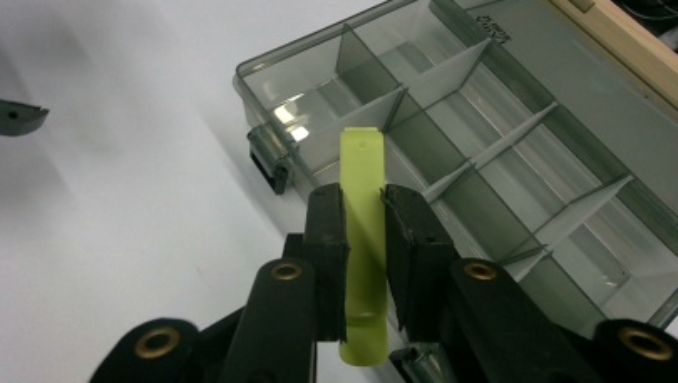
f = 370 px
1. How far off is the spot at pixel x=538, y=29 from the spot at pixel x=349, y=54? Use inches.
6.4 inches
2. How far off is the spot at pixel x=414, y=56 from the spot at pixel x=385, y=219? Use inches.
6.9 inches
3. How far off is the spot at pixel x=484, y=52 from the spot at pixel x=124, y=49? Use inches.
8.2 inches
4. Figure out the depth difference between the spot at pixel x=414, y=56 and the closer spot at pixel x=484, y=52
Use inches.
1.5 inches
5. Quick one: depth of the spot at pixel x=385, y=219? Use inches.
3.9 inches
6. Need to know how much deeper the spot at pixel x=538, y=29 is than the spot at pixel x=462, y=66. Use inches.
2.6 inches
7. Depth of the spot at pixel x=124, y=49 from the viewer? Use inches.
8.4 inches
